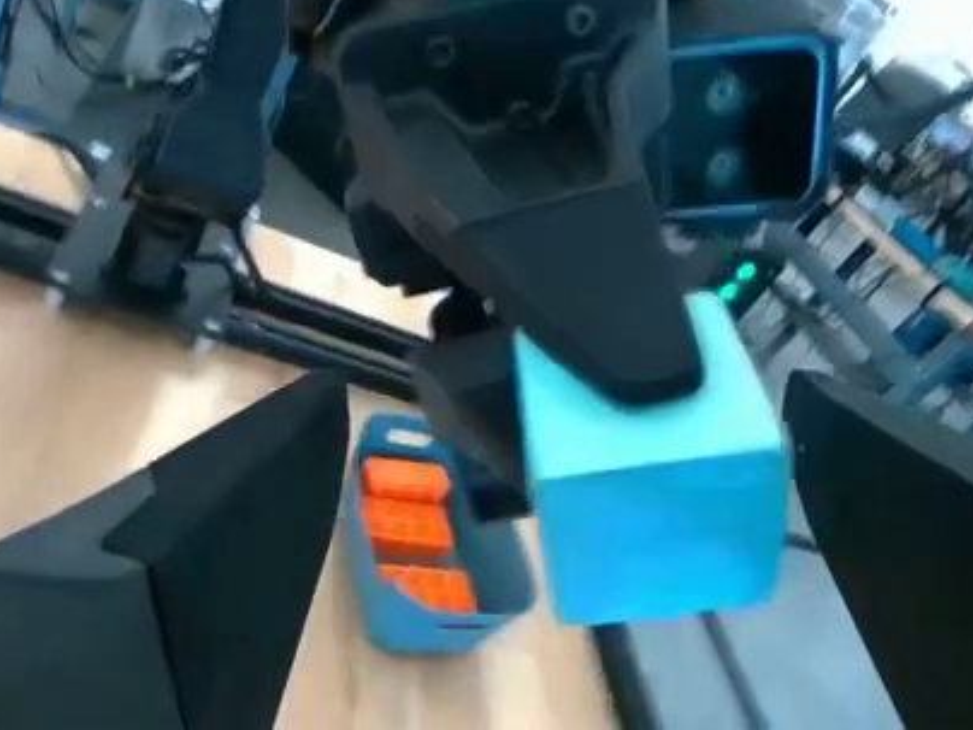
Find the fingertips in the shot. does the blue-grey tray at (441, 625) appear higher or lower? Lower
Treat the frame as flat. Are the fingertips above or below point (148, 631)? Above
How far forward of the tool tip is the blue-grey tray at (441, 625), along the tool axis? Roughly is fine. 26 centimeters
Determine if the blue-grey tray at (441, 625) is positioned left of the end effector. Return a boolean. True
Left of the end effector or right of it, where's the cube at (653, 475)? Right
